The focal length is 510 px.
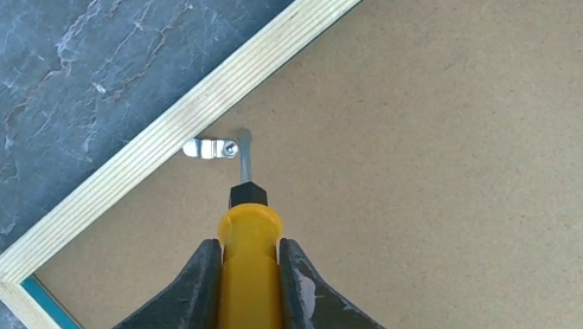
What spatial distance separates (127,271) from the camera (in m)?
0.230

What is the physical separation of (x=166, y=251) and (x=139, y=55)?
87 millimetres

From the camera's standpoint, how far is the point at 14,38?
0.709ft

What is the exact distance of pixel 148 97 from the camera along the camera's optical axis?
21.9 centimetres

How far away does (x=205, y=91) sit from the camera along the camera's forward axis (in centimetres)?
19.8

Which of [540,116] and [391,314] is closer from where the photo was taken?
[540,116]

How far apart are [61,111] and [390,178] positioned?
0.146 m

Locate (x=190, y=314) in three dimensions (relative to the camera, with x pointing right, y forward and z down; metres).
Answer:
(-0.018, 0.089, 0.027)

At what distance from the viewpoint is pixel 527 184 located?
20.8 cm

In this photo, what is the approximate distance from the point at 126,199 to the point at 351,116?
103mm

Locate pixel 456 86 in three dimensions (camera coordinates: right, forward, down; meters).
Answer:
(0.063, 0.202, -0.029)

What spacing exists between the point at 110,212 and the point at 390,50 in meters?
0.137

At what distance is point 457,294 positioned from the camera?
8.72 inches

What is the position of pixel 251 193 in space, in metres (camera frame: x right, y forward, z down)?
(-0.012, 0.152, 0.009)

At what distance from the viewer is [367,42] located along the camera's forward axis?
0.656 ft

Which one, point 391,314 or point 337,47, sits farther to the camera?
point 391,314

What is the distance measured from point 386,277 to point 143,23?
149 millimetres

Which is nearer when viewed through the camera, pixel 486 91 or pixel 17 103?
pixel 486 91

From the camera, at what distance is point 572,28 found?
19.4cm

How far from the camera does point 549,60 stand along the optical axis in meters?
0.197

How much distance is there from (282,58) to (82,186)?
0.100 metres
